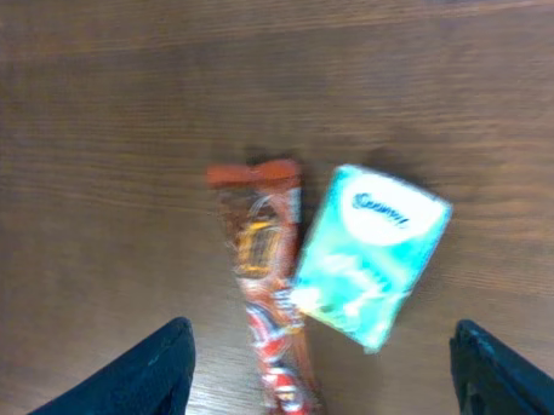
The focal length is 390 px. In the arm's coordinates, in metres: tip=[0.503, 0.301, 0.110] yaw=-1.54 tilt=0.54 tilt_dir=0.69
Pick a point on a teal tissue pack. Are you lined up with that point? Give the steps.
Teal tissue pack: pixel (381, 219)
Where the gripper would land: (386, 272)
Error right in the picture ≈ -0.003 m
Error up in the picture ≈ 0.024 m
Picture right, in the arm's axes = (cos(yaw), sin(yaw)) = (cos(-1.54), sin(-1.54)) = (0.031, -1.000)
Picture up, in the arm's axes = (-sin(yaw), cos(yaw)) = (1.000, 0.031)
Move = error right × picture right + error up × picture up = -0.003 × (0.031, -1.000) + 0.024 × (1.000, 0.031) = (0.024, 0.004) m
Target = tip + move = (0.503, 0.301) + (0.024, 0.004) = (0.527, 0.305) m
Length of the move = √(0.024² + 0.004²) = 0.024 m
Lined up (within 0.02 m)? 0.024 ≥ 0.02, so no
